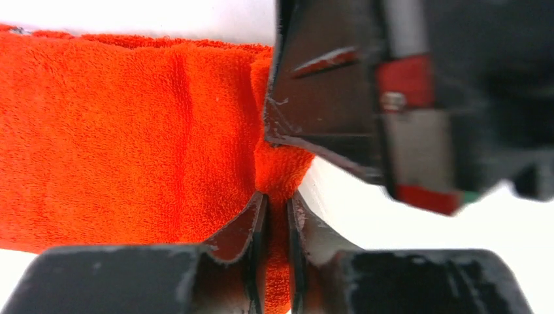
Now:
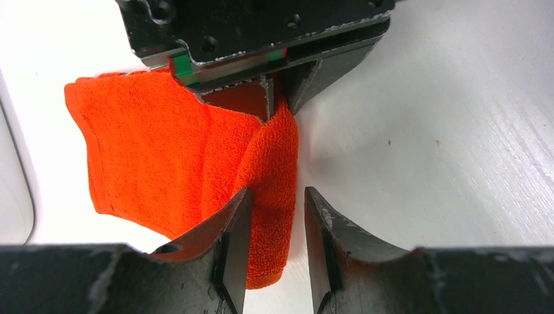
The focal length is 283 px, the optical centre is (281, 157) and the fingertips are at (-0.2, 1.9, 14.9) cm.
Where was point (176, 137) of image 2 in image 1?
[130, 136]
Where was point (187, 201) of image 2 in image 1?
[155, 223]
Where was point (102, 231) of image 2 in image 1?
out of view
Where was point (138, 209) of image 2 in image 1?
[45, 234]
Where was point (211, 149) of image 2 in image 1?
[194, 159]
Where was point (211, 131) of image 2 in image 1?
[193, 135]
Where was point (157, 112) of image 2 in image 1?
[96, 100]
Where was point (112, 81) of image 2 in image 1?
[4, 41]
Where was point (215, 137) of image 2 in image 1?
[198, 143]
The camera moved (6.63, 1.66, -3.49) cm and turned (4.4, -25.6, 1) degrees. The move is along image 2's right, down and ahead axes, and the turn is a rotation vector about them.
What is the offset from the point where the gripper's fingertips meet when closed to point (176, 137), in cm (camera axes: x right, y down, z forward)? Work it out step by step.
Match in image 1: (130, 136)
Lens distortion: small
With the camera's turn undone = (130, 136) rotated by (-4.4, 25.6, -1) degrees = (269, 161)
Disparity in x = 269 - 176 = 93 px
Pixels from centre = 269 - 281 = -12 px
Depth = (focal length * move right - pixels from centre * move ahead) / disparity = (283 * 6.63 - (-12) * (-3.49)) / 93 = (1876.29 - 41.88) / 93 = 1834.41 / 93 = 19.7 cm
Right of the camera = (x - centre x) * depth / focal length = (176 - 281) * 19.7 / 283 = -7.3 cm
Down from the camera = (y - centre y) * depth / focal length = (137 - 157) * 19.7 / 283 = -1.4 cm
From the fingertips = (right, down, depth) - fingertips = (-7.3, -1.4, 19.7) - (-0.2, 1.9, 14.9) = (-7.1, -3.3, 4.8) cm
Between the fingers? no
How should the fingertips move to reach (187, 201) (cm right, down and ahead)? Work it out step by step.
Match in image 1: (155, 223)
Lens distortion: small
With the camera's turn undone = (155, 223) rotated by (-4.4, 25.6, -1) degrees = (289, 241)
Disparity in x = 289 - 187 = 102 px
Pixels from centre = 289 - 281 = 8 px
Depth = (focal length * move right - pixels from centre * move ahead) / disparity = (283 * 6.63 - 8 * (-3.49)) / 102 = (1876.29 - (-27.92)) / 102 = 1904.21 / 102 = 18.7 cm
Right of the camera = (x - centre x) * depth / focal length = (187 - 281) * 18.7 / 283 = -6.2 cm
Down from the camera = (y - centre y) * depth / focal length = (201 - 157) * 18.7 / 283 = 2.9 cm
From the fingertips = (right, down, depth) - fingertips = (-6.2, 2.9, 18.7) - (-0.2, 1.9, 14.9) = (-6.0, 1.0, 3.8) cm
Between the fingers? no
